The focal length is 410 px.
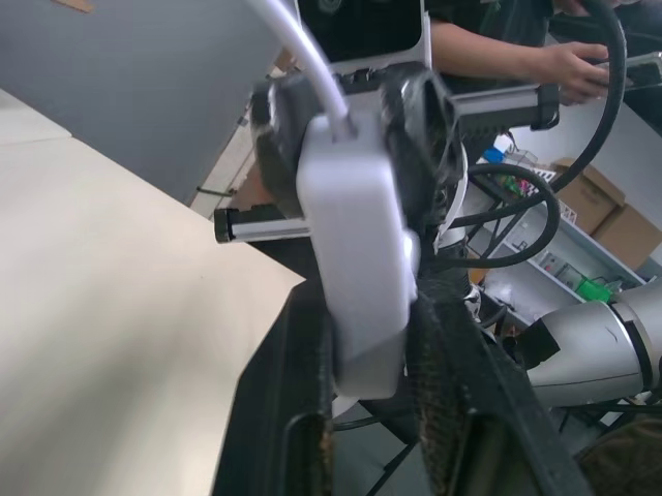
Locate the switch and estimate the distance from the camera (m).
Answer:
[356, 258], 0.064 m

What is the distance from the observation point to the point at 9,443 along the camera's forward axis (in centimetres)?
19.1

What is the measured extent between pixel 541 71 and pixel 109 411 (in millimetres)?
740

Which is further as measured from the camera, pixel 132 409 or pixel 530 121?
pixel 132 409

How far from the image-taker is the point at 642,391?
0.270 m

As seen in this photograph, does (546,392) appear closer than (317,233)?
No

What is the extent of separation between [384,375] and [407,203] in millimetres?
35

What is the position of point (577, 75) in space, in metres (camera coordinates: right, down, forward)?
(0.378, -0.267, 0.617)

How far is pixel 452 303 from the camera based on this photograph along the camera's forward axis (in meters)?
0.075

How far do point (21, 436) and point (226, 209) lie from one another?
166mm

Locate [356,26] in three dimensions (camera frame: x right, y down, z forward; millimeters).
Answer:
(9, -77, 139)

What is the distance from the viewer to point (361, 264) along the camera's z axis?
2.56 inches

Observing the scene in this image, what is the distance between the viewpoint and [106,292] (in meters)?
0.323

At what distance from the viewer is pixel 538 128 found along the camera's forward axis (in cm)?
12.2

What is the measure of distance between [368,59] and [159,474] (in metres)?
0.235

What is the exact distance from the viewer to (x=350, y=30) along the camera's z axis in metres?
0.139

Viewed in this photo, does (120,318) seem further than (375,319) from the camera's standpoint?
Yes

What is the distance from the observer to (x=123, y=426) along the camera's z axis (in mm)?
234
